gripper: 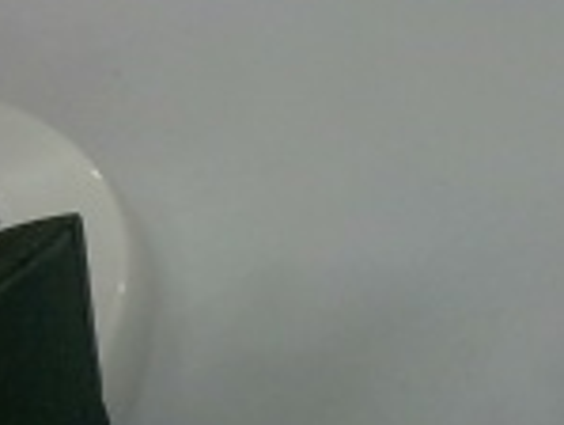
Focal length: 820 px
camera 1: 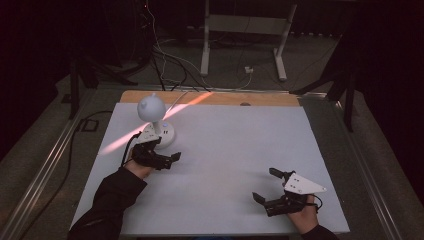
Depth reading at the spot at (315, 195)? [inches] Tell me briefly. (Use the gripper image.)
The depth is 8.7 inches.
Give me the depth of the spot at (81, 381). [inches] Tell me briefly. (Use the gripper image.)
Roughly 3.4 inches from the viewpoint.
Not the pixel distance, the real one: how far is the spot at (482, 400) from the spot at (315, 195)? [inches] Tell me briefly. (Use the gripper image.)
Approximately 2.8 inches.
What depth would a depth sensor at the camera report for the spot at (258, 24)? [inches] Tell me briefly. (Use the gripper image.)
10.5 inches from the camera.
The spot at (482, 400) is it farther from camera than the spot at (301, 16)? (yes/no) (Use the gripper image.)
No
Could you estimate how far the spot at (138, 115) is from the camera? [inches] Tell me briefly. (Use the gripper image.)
Somewhere near 9.5 inches.
